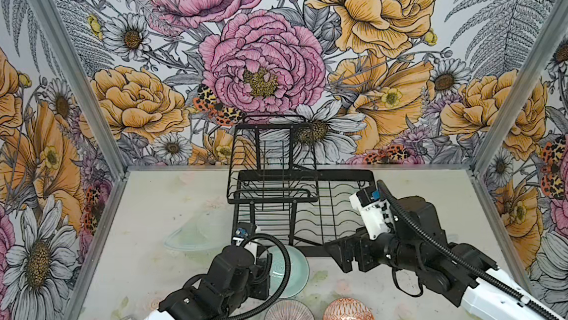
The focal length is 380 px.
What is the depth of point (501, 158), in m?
1.171
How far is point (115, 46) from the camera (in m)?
0.964
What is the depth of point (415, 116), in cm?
113.2
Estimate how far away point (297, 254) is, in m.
0.795
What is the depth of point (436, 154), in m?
1.256
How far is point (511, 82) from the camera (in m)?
1.049
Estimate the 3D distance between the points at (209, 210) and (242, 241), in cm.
46.5
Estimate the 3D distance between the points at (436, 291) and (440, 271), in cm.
3.2
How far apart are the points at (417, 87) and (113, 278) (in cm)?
97.1
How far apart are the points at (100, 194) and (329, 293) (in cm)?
75.5
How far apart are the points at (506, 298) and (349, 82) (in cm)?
72.7
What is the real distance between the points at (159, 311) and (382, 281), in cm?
61.1
